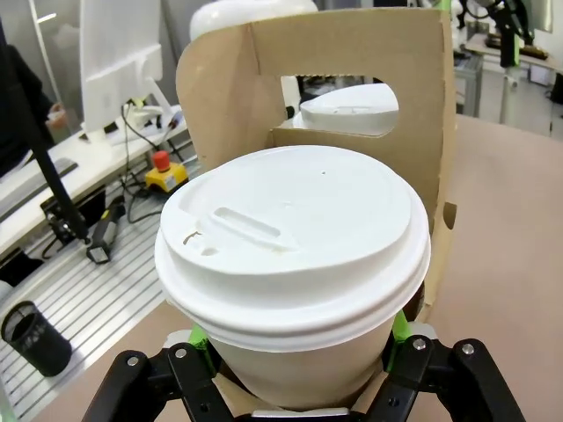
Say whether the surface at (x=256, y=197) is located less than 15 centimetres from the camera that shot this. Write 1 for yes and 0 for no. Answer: 1
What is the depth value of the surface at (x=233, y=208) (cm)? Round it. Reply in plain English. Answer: The camera is separated from the surface at (x=233, y=208) by 9 centimetres.
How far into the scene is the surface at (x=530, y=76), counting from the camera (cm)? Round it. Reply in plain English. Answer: The distance from the camera to the surface at (x=530, y=76) comes out to 352 centimetres.
